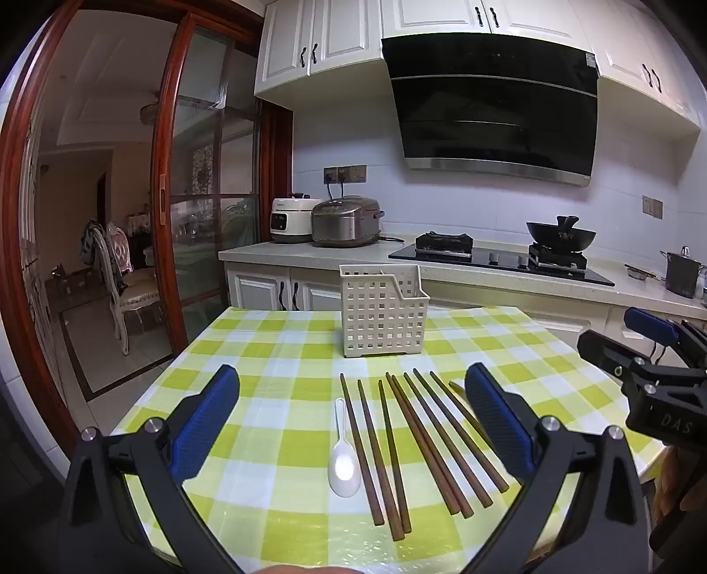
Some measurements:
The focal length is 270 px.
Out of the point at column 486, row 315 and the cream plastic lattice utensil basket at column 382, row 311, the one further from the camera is the point at column 486, row 315.
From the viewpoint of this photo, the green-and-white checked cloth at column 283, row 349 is 49.1 cm away.
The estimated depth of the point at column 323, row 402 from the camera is 34.9 cm.
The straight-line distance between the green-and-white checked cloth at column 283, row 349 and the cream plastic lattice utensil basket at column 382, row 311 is 19.9 cm.
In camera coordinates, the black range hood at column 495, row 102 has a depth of 78.5 cm.
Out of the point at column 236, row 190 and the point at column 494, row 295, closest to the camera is the point at column 494, row 295.
